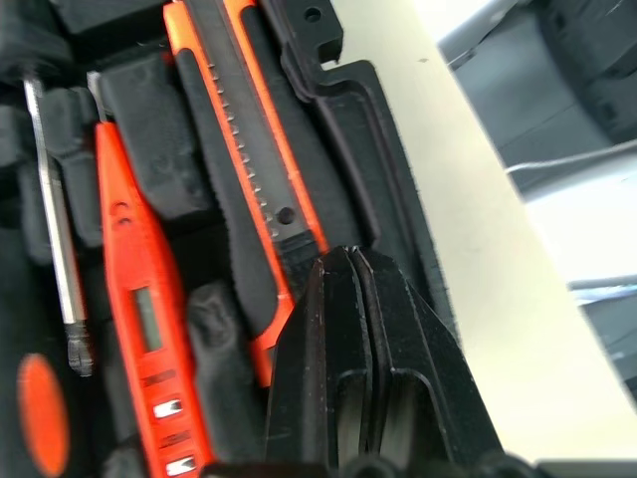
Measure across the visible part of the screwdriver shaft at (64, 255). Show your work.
Physical span ≈ 9.2 cm
Edge pixels: (34, 75), (84, 376)
Span in the image = √((84 - 34)² + (376 - 75)²) = 305 px
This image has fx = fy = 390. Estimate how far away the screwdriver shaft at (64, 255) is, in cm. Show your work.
Depth = focal length × physical span / span in the image = 390 × 9.2 / 305 = 11.8 cm
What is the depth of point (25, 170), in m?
0.114
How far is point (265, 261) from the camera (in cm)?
10.5
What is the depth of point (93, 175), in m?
0.113
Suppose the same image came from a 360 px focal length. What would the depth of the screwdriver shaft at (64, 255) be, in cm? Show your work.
Depth = focal length × physical span / span in the image = 360 × 9.2 / 305 = 10.9 cm
